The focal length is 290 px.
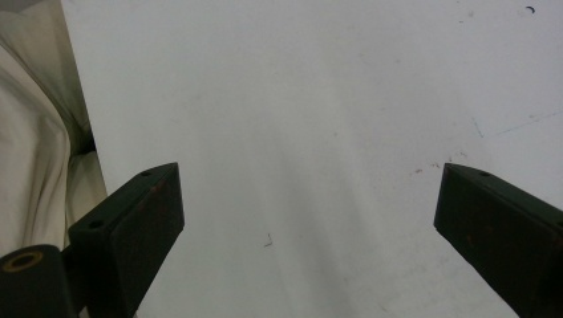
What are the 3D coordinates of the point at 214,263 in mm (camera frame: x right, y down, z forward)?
(-44, 69, 190)

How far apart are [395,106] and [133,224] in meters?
0.173

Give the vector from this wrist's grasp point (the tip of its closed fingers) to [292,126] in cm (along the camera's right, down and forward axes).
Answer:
(-0.1, -2.8, 8.4)

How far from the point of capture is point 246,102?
0.202 m

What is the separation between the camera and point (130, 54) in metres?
0.217

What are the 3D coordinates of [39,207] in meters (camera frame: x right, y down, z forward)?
(-0.267, 0.054, 0.317)

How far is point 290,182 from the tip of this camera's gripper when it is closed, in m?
0.080

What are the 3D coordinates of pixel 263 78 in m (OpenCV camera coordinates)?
(-0.012, -0.056, 0.203)

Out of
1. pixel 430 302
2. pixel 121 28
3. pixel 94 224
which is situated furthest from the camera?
pixel 121 28

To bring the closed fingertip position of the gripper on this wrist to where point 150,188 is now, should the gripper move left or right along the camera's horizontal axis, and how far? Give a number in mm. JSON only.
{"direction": "left", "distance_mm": 44}

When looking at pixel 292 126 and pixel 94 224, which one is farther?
pixel 292 126

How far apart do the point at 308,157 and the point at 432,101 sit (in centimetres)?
8.9

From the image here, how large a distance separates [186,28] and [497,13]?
217mm

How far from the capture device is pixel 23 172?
30.5 cm

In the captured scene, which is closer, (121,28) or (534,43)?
(534,43)

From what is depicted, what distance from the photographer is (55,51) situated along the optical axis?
37.4 cm

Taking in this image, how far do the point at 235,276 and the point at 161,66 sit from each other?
0.158m

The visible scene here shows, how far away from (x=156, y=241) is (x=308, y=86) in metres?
0.150

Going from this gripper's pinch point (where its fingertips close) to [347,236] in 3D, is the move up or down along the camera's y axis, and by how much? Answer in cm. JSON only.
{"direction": "down", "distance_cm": 4.3}

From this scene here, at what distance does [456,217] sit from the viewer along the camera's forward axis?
0.287 ft

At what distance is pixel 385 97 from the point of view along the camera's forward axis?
19.3cm

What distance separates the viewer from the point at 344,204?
0.612 feet

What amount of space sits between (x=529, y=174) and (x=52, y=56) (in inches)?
20.17

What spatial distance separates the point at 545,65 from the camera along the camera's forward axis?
185mm

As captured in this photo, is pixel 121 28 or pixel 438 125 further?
pixel 121 28

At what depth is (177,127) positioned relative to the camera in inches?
8.08

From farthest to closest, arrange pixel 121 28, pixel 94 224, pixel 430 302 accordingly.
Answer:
1. pixel 121 28
2. pixel 430 302
3. pixel 94 224
